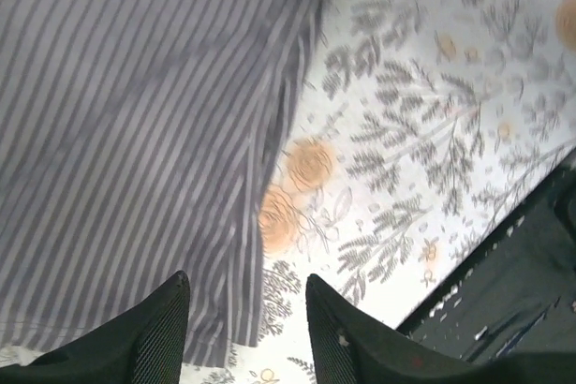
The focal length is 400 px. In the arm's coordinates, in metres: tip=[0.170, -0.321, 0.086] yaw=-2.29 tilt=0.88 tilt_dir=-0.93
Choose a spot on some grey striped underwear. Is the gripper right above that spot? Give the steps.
Grey striped underwear: at (85, 150)
Where the gripper would land: (217, 259)
Error right in the picture ≈ -0.069 m
Error up in the picture ≈ 0.059 m
Picture right, in the arm's axes = (cos(yaw), sin(yaw)) = (cos(-2.29), sin(-2.29)) = (-0.659, -0.752)
Picture up, in the arm's axes = (-sin(yaw), cos(yaw)) = (0.752, -0.659)
Move = error right × picture right + error up × picture up = -0.069 × (-0.659, -0.752) + 0.059 × (0.752, -0.659) = (0.090, 0.013) m
Target = tip + move = (0.170, -0.321) + (0.090, 0.013) = (0.260, -0.308) m
Length of the move = √(0.090² + 0.013²) = 0.091 m
Lined up (within 0.02 m)? 0.091 ≥ 0.02, so no
